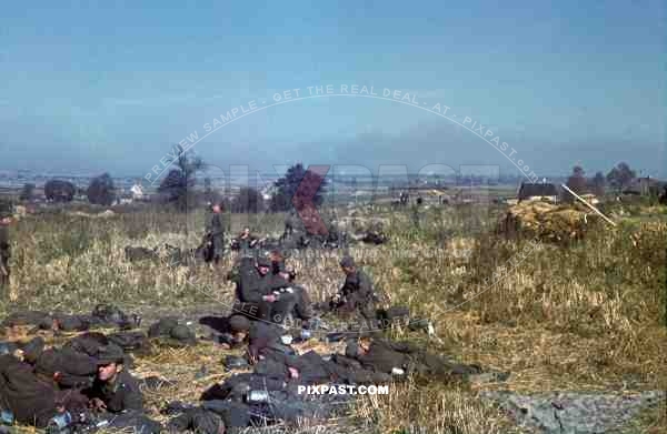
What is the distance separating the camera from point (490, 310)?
11500 mm

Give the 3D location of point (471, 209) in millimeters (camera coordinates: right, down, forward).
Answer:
(3848, -216, 21453)

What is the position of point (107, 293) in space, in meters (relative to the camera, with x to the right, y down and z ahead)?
(-4.04, 1.37, 13.77)

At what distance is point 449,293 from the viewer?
13031 millimetres

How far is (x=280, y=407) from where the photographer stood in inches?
282

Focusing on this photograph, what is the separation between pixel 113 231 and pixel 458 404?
14.8m

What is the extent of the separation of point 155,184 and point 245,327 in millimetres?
11091

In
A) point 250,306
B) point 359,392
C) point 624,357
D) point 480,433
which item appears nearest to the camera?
point 480,433

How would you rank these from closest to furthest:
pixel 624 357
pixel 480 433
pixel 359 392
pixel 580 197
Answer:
1. pixel 480 433
2. pixel 359 392
3. pixel 624 357
4. pixel 580 197

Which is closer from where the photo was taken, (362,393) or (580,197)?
(362,393)

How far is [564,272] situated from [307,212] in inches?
301

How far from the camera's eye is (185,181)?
2036cm

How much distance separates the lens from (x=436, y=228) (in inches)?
797

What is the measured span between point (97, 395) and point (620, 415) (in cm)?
509

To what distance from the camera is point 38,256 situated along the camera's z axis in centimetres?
1633

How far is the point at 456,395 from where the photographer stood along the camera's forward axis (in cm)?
737

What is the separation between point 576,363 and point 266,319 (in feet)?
14.3

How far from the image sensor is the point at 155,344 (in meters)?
10.0

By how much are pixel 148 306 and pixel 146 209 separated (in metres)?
10.9

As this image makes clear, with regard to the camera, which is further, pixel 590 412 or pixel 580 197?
pixel 580 197

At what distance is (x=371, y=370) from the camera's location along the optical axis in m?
8.35

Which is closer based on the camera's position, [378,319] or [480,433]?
[480,433]

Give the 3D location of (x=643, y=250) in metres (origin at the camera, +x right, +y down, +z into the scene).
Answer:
(5.64, 0.61, 14.07)
